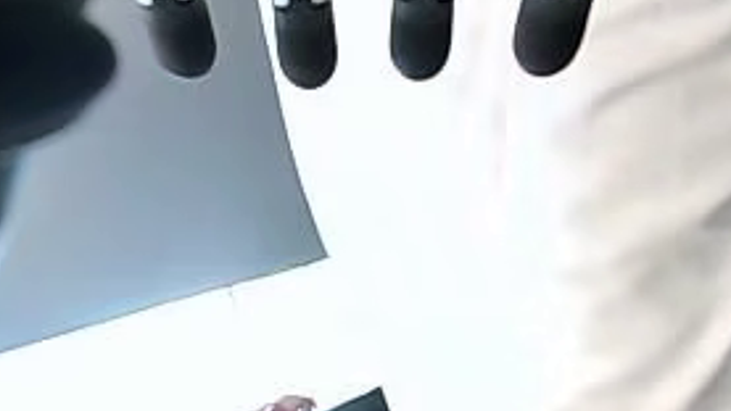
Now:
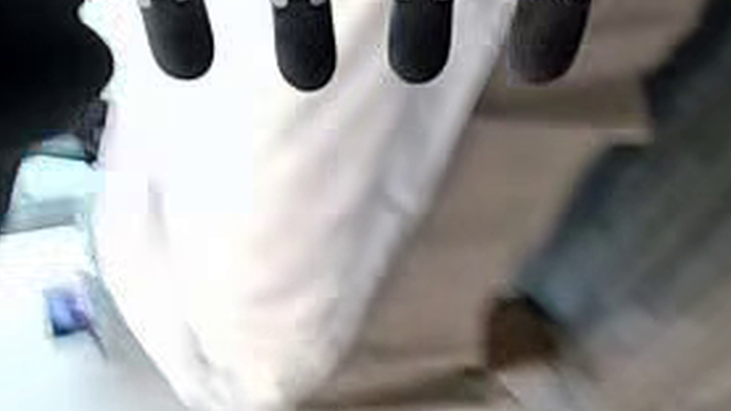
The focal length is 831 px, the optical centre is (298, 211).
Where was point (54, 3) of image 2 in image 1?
on the gripper
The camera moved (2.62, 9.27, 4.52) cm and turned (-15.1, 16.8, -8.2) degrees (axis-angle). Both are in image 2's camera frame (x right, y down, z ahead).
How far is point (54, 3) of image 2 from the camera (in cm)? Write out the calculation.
In image 1: it moves with the camera, so can't triangulate
Depth ≈ 5.7 cm
